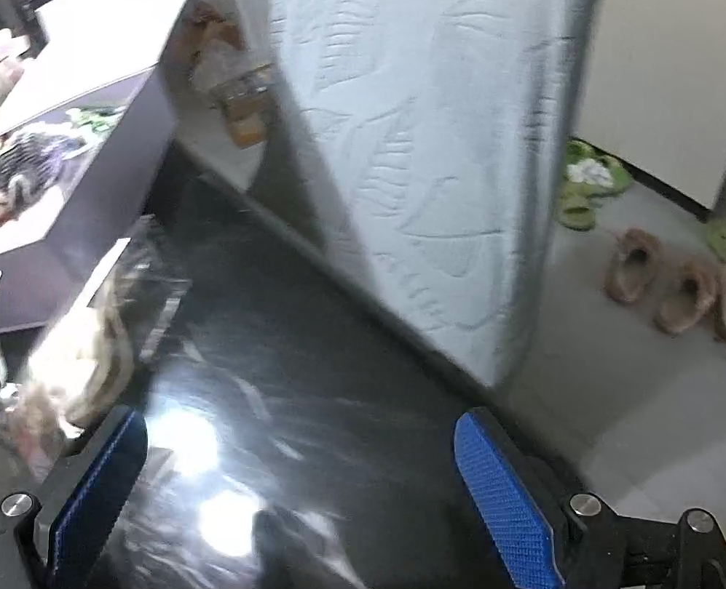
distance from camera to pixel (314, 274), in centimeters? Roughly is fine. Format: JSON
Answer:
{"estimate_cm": 21}
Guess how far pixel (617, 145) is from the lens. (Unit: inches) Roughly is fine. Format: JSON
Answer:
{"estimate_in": 50}
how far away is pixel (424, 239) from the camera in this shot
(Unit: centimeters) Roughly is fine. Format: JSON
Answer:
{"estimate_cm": 44}
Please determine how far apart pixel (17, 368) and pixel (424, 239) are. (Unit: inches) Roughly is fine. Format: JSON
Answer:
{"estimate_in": 14}
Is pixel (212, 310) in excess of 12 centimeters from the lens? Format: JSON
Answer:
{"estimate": true}
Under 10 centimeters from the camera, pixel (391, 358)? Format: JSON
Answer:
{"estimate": false}
